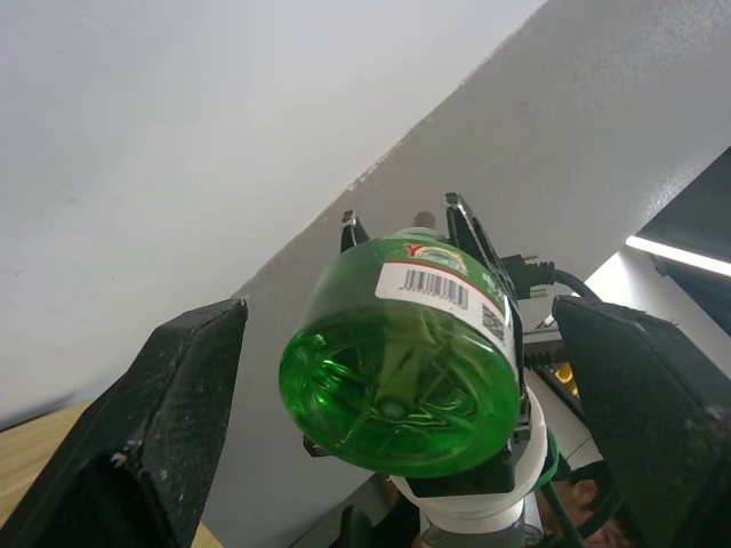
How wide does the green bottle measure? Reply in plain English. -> Roughly 49 millimetres.
